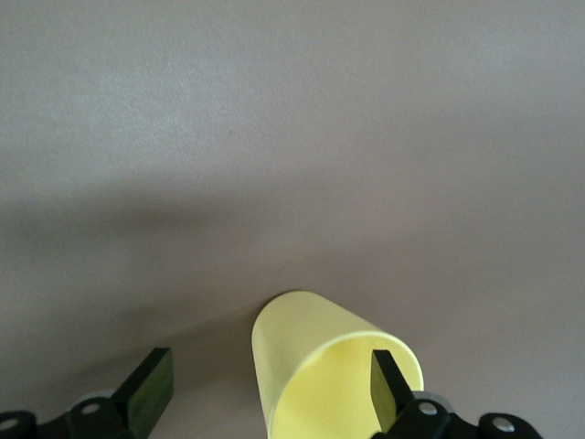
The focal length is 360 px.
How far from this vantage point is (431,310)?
266 millimetres

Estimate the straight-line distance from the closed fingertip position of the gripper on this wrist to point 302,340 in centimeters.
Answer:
1.6

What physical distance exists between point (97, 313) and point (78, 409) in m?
0.096

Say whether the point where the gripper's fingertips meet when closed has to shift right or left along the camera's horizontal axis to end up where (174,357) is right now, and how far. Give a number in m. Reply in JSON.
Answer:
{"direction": "left", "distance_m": 0.061}

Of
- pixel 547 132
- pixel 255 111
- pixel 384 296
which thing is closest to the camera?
pixel 255 111

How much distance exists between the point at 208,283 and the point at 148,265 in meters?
0.035

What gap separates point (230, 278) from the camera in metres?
0.209

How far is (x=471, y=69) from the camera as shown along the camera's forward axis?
23.6cm

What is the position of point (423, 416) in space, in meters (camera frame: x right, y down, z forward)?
(0.037, 0.055, 0.101)

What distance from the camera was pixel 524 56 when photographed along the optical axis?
24.8 centimetres

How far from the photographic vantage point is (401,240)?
244mm

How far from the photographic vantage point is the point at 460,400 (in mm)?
295

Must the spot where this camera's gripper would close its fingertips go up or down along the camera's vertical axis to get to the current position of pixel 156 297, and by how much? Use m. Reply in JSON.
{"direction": "up", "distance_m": 0.021}

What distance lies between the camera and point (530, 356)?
314mm

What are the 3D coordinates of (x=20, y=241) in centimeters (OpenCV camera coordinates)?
(-13.4, 0.9, 17.1)

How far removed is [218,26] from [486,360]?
318 mm

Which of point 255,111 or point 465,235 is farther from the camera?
point 465,235

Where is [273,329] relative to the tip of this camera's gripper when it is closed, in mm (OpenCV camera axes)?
(-1, -6, 23)

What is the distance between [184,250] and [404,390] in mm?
134

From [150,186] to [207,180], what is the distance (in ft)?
0.098

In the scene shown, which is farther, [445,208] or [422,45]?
[445,208]

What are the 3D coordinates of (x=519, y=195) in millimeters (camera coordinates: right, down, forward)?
(174, -22, 272)

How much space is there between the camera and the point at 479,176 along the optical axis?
0.839ft

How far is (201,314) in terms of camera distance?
0.208 m

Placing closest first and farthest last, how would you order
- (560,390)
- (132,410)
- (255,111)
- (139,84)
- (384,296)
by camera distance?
1. (132,410)
2. (139,84)
3. (255,111)
4. (384,296)
5. (560,390)

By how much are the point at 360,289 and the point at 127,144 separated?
0.167 metres
